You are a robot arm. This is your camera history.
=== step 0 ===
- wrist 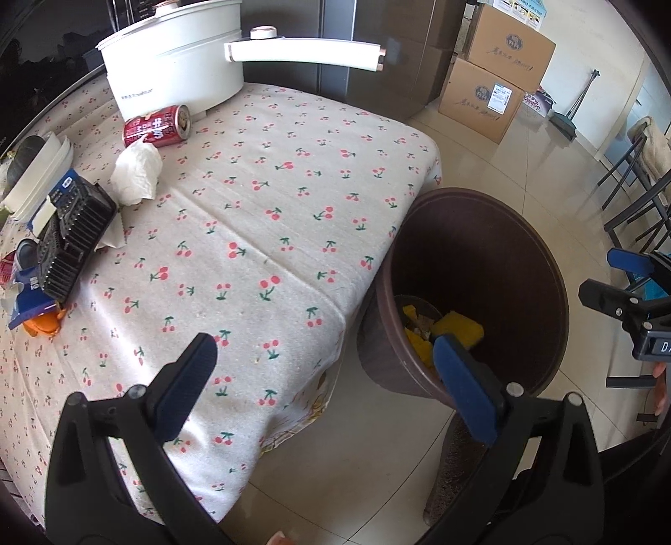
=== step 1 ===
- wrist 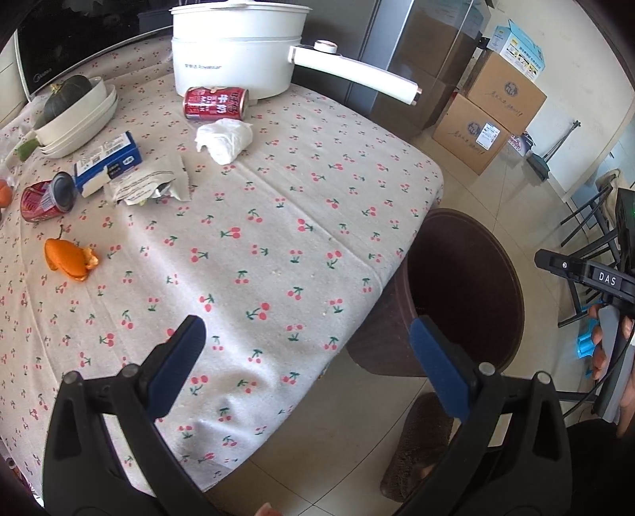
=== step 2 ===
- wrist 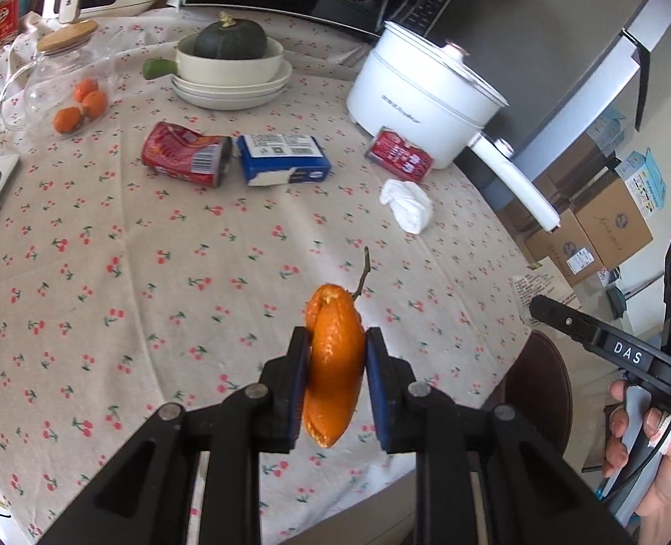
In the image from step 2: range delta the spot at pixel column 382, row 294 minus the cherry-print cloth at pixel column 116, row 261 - 8 centimeters.
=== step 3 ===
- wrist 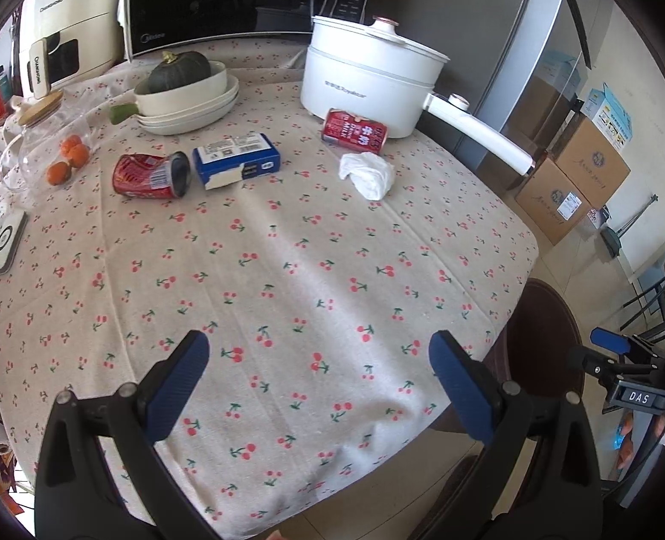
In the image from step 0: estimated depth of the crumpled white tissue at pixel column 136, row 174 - 18 centimeters.
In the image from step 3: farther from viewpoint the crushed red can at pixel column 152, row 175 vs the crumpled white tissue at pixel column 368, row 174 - The crumpled white tissue.
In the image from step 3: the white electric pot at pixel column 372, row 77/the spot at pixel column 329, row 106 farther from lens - The spot at pixel column 329, row 106.
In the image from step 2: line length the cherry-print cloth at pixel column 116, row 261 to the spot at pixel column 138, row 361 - 8 centimeters.
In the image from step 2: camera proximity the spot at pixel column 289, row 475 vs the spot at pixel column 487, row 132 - The spot at pixel column 289, row 475.
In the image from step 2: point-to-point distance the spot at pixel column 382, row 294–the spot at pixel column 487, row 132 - 53 centimeters.
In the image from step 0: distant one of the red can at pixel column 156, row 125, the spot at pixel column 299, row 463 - The spot at pixel column 299, row 463.
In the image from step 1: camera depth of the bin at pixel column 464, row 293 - 40 centimeters.
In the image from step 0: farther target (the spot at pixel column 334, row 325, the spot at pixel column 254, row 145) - The spot at pixel column 254, row 145.
